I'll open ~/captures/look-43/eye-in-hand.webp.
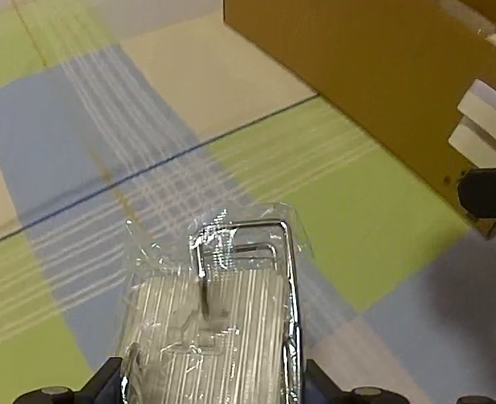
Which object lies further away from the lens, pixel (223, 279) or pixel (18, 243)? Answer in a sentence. When pixel (223, 279) and pixel (18, 243) are compared by camera distance, the farther is pixel (18, 243).
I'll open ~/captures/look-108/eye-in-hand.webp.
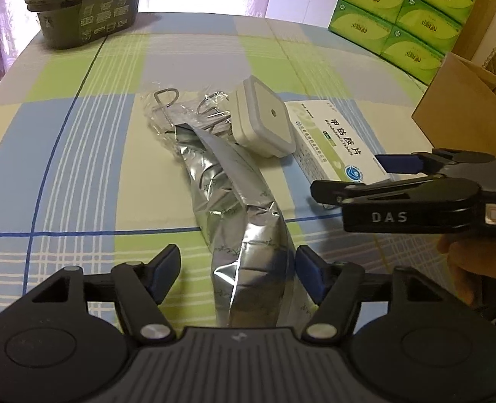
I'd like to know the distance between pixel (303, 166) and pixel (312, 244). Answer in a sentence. A straight line from pixel (303, 166) to pixel (312, 244) would be 0.077 m long.
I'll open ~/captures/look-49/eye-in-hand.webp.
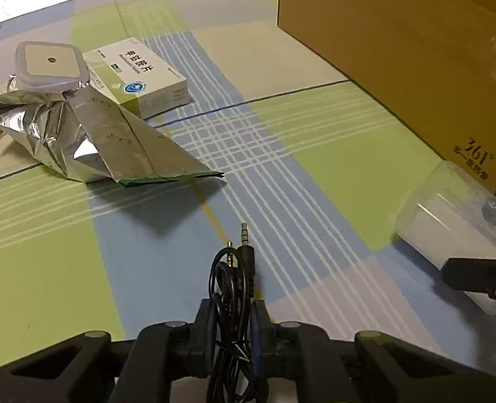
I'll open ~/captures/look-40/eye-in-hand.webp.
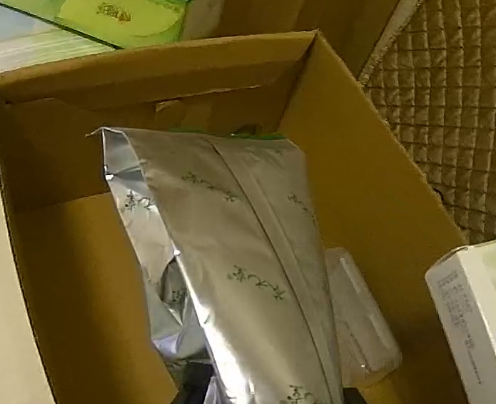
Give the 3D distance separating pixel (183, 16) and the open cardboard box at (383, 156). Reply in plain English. Straight-line distance, pixel (183, 16) to the open cardboard box at (383, 156): 0.215 m.
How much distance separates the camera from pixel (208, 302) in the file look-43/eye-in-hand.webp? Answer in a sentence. Measured from the camera, pixel (208, 302) in the file look-43/eye-in-hand.webp is 0.161 m away.
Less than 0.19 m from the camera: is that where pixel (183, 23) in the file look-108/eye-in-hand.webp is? no
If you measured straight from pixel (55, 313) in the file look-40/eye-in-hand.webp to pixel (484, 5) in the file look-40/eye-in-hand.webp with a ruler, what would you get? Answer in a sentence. distance from pixel (55, 313) in the file look-40/eye-in-hand.webp to pixel (484, 5) in the file look-40/eye-in-hand.webp is roughly 0.628 m
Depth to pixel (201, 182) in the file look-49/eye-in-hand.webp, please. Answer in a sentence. The camera's distance to pixel (201, 182) in the file look-49/eye-in-hand.webp comes out to 0.240 m.
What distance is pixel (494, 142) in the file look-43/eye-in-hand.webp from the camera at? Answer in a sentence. From where the picture was taken, pixel (494, 142) in the file look-43/eye-in-hand.webp is about 0.168 m away.
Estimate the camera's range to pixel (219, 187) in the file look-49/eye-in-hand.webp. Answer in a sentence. The z-distance from the camera to pixel (219, 187) in the file look-49/eye-in-hand.webp is 0.238 m.
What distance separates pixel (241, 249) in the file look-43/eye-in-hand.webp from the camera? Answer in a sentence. From the lens, pixel (241, 249) in the file look-43/eye-in-hand.webp is about 0.172 m away.
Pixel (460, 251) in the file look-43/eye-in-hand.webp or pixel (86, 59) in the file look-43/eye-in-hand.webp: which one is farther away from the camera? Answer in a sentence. Of the pair pixel (460, 251) in the file look-43/eye-in-hand.webp and pixel (86, 59) in the file look-43/eye-in-hand.webp, the one farther out is pixel (86, 59) in the file look-43/eye-in-hand.webp.
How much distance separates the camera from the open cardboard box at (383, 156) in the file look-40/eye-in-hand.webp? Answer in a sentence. The camera is separated from the open cardboard box at (383, 156) in the file look-40/eye-in-hand.webp by 0.303 m.
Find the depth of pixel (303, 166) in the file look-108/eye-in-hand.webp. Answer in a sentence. The camera sees pixel (303, 166) in the file look-108/eye-in-hand.webp at a depth of 0.258 m.
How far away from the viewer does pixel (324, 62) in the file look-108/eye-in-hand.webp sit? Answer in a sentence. The depth of pixel (324, 62) in the file look-108/eye-in-hand.webp is 0.412 m.
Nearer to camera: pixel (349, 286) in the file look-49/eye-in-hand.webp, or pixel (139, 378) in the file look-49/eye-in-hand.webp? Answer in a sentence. Measured from the camera, the closer of pixel (349, 286) in the file look-49/eye-in-hand.webp and pixel (139, 378) in the file look-49/eye-in-hand.webp is pixel (139, 378) in the file look-49/eye-in-hand.webp.
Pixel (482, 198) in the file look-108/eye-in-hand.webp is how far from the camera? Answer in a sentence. The estimated depth of pixel (482, 198) in the file look-108/eye-in-hand.webp from the camera is 0.116 m.
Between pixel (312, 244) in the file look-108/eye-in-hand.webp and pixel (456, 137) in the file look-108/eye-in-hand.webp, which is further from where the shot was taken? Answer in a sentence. Comparing pixel (312, 244) in the file look-108/eye-in-hand.webp and pixel (456, 137) in the file look-108/eye-in-hand.webp, the more distant object is pixel (456, 137) in the file look-108/eye-in-hand.webp.
